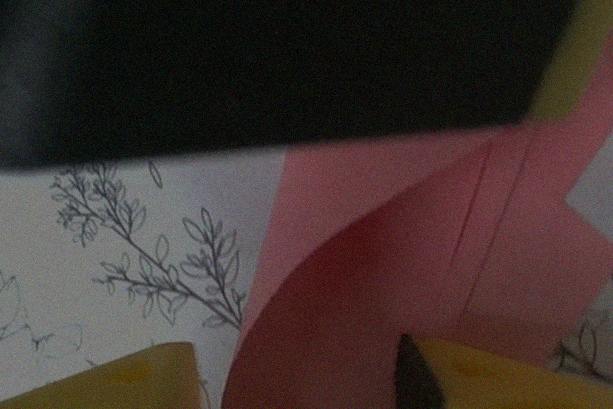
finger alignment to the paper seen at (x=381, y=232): 1.4 cm right, then 1.4 cm up
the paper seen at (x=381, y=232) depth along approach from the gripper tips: 1.6 cm
